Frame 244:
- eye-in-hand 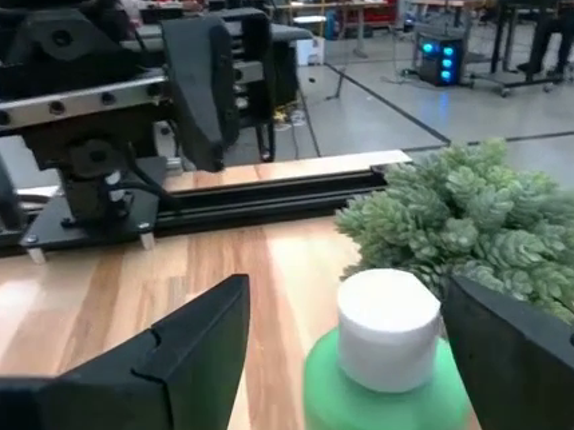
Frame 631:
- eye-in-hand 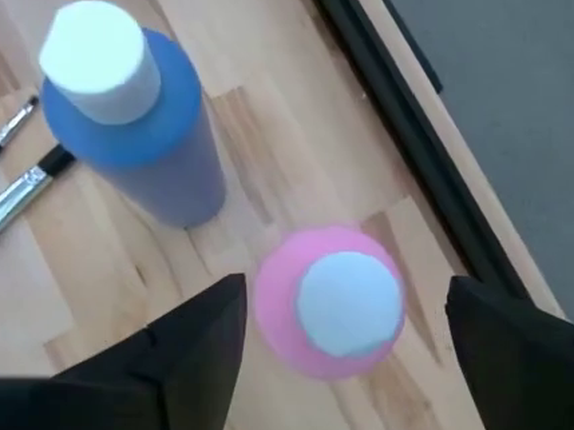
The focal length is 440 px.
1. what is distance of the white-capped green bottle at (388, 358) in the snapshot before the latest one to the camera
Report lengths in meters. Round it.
0.11 m
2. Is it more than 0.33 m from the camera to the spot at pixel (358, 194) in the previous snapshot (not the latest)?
Yes
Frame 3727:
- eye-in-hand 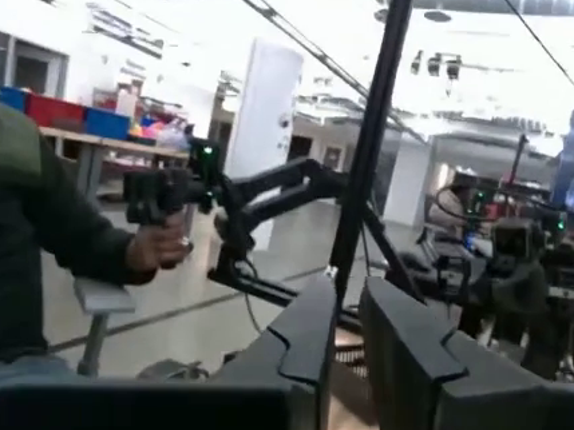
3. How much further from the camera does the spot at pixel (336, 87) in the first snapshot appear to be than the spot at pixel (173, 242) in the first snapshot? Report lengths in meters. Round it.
4.22 m
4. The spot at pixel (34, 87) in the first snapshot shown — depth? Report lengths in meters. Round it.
0.19 m
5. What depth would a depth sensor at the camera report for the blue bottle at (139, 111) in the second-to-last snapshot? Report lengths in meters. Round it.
0.13 m
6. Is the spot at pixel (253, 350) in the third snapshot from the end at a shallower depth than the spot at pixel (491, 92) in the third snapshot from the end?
Yes
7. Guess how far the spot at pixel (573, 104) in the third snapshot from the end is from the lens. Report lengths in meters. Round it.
3.79 m
